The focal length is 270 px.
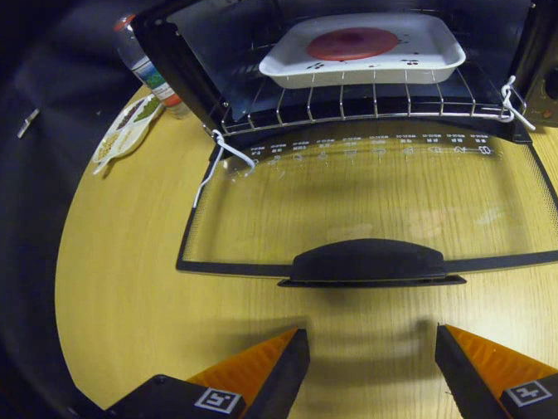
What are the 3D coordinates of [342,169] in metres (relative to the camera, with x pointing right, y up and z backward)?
(0.050, 0.037, -0.214)

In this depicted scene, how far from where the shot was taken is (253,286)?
0.678 ft

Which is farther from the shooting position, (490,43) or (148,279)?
(148,279)

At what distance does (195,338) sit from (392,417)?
176 millimetres

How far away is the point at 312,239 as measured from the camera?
20.0 centimetres

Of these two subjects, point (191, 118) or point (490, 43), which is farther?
point (191, 118)

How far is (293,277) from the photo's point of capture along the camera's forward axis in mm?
188

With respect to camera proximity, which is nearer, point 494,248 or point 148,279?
point 494,248

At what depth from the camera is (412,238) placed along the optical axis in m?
0.17

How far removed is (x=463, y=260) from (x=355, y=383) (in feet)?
0.42

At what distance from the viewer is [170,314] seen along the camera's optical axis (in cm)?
22.9

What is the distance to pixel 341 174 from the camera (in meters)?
0.21

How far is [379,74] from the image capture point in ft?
0.53

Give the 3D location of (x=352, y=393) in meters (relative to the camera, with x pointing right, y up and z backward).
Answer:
(0.039, -0.149, -0.146)

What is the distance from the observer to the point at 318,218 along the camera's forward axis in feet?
0.67

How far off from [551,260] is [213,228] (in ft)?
0.92

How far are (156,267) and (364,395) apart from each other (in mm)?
228

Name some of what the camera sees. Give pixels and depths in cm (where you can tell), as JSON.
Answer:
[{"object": "white tray", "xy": [430, 64], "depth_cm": 15.5}, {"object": "wire rack", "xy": [364, 104]}]
